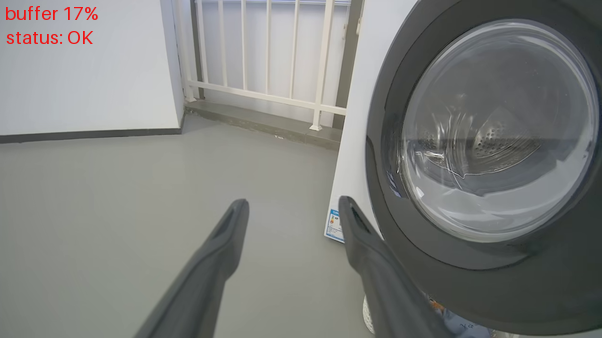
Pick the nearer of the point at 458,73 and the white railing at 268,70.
the point at 458,73

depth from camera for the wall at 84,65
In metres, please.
1.04 meters

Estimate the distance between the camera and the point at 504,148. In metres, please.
0.47 meters

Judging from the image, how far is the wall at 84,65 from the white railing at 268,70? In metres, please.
0.91 meters

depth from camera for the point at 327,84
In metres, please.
1.32 meters

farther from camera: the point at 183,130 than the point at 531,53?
yes

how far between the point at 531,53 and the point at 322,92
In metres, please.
1.02 meters

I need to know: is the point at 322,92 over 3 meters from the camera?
no

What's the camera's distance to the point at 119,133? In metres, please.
1.29 meters

